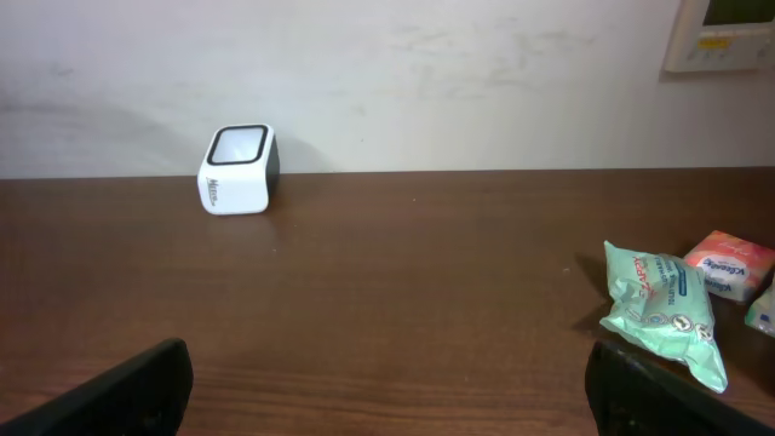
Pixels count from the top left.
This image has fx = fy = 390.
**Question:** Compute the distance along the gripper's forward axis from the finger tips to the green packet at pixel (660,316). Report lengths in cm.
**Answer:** 16 centimeters.

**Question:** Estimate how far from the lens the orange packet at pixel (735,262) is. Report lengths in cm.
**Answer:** 35 centimeters.

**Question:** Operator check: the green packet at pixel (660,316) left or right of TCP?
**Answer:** Right.

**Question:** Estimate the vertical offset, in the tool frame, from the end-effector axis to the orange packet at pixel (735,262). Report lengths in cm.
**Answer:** Down by 11 centimeters.

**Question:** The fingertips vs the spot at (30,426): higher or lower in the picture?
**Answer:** Higher.

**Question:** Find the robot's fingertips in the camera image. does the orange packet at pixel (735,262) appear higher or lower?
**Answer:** Higher.

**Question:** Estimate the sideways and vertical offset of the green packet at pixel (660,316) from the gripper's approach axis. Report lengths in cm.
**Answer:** Right by 20 centimeters and down by 12 centimeters.

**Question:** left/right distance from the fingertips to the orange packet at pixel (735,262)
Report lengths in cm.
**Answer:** Right by 31 centimeters.

